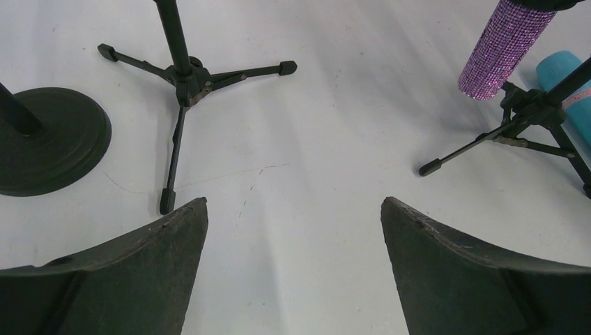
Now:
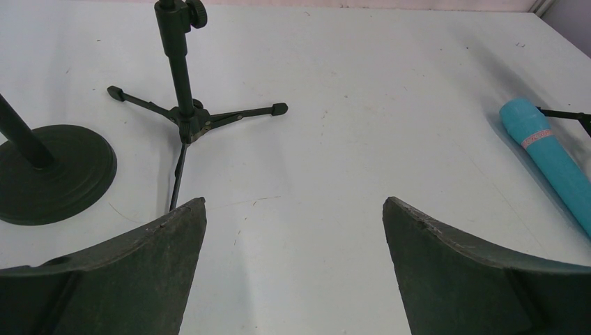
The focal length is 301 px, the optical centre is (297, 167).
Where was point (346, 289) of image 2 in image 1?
[361, 265]
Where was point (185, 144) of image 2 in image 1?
[183, 107]
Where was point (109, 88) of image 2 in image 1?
[100, 47]
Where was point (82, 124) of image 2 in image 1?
[72, 87]
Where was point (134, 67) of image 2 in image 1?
[126, 23]
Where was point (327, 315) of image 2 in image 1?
[340, 292]
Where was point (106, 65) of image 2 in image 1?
[97, 22]
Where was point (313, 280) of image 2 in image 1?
[325, 254]
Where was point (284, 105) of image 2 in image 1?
[293, 64]
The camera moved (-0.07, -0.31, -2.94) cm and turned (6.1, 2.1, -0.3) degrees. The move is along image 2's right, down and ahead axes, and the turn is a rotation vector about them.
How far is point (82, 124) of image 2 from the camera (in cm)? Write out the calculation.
In image 1: (72, 87)
Lens distortion: small
With the camera's turn undone = (72, 87) rotated by (-6.1, -2.1, 0.3) degrees = (60, 118)
Disparity in x = 60 - 82 = -22 px
Pixels from centre = 60 - 297 = -237 px
Depth = (focal length * move right - pixels from centre * move ahead) / disparity = (301 * (-0.07) - (-237) * (-2.94)) / (-22) = (-21.07 - 696.78) / (-22) = -717.85 / (-22) = 32.6 cm
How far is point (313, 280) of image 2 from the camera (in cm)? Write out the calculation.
In image 1: (325, 254)
Lens distortion: small
With the camera's turn undone = (325, 254) rotated by (-6.1, -2.1, 0.3) degrees = (314, 290)
Disparity in y = 290 - 280 = 10 px
Pixels from centre = 290 - 167 = 123 px
Depth = (focal length * move down - pixels from centre * move ahead) / disparity = (301 * (-0.31) - 123 * (-2.94)) / 10 = (-93.31 - (-361.62)) / 10 = 268.31 / 10 = 26.8 cm
